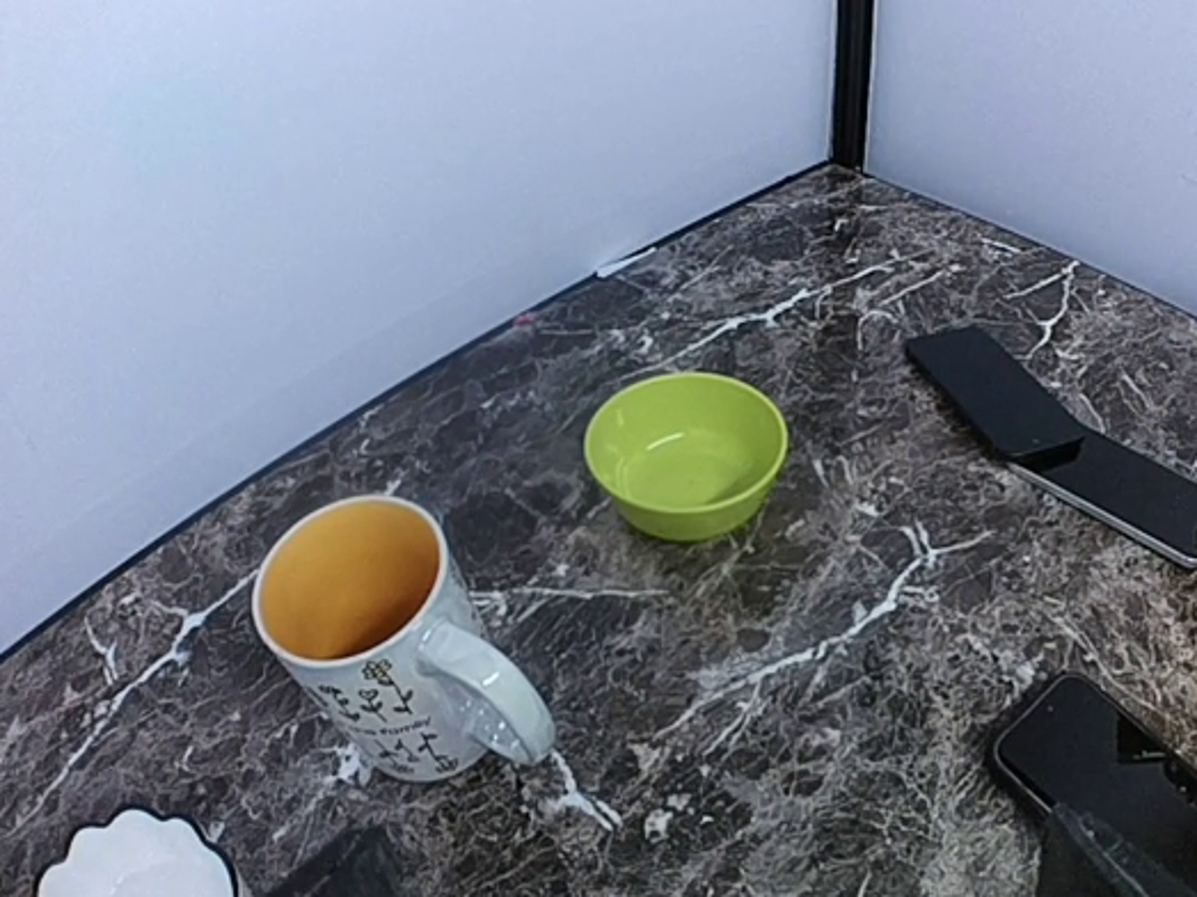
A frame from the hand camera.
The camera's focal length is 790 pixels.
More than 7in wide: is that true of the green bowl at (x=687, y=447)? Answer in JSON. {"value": false}
